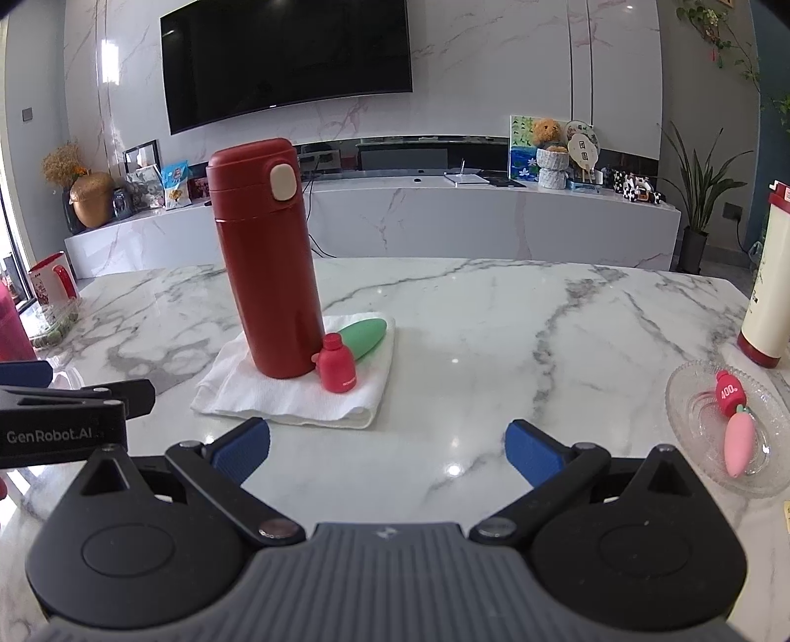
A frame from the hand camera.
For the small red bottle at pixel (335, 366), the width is 3 cm.
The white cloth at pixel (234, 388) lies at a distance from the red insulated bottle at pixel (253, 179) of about 16 cm.
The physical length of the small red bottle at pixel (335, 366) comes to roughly 4 cm.
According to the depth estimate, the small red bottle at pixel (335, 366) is 26 cm from the camera.
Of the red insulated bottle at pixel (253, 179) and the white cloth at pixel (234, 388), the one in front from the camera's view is the red insulated bottle.
